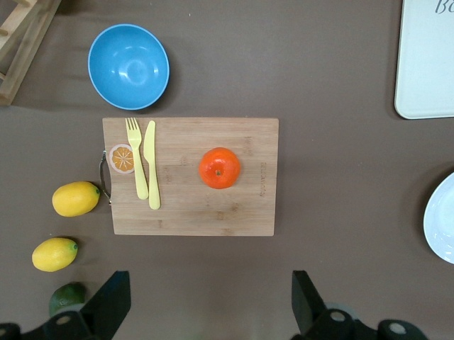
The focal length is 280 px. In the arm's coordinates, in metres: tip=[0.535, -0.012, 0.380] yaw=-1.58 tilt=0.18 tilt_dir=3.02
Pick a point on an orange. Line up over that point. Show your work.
Orange: at (220, 168)
Where the gripper would land: (226, 160)
Error right in the image ~ -0.011 m
Error up in the image ~ -0.013 m
Image right, in the arm's axes = (cos(yaw), sin(yaw)) = (cos(-1.58), sin(-1.58)) = (-0.009, -1.000)
Image up, in the arm's axes = (-sin(yaw), cos(yaw)) = (1.000, -0.009)
Move = error right * image right + error up * image up = -0.011 * (-0.009, -1.000) + (-0.013) * (1.000, -0.009) = (-0.013, 0.011) m
Target = tip + move = (0.535, -0.012) + (-0.013, 0.011) = (0.522, -0.001) m
Length of the move = sqrt((-0.013)**2 + 0.011**2) = 0.017 m
Lined up to begin with (within 0.02 m)? 0.017 < 0.02, so yes
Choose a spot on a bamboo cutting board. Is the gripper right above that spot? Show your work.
Bamboo cutting board: at (194, 209)
Where the gripper would land: (226, 160)
Error right in the image ~ -0.068 m
Error up in the image ~ -0.112 m
Image right, in the arm's axes = (cos(yaw), sin(yaw)) = (cos(-1.58), sin(-1.58)) = (-0.009, -1.000)
Image up, in the arm's axes = (-sin(yaw), cos(yaw)) = (1.000, -0.009)
Move = error right * image right + error up * image up = -0.068 * (-0.009, -1.000) + (-0.112) * (1.000, -0.009) = (-0.111, 0.069) m
Target = tip + move = (0.535, -0.012) + (-0.111, 0.069) = (0.424, 0.057) m
Length of the move = sqrt((-0.111)**2 + 0.069**2) = 0.131 m
Lined up (within 0.02 m)? 0.131 >= 0.02, so no
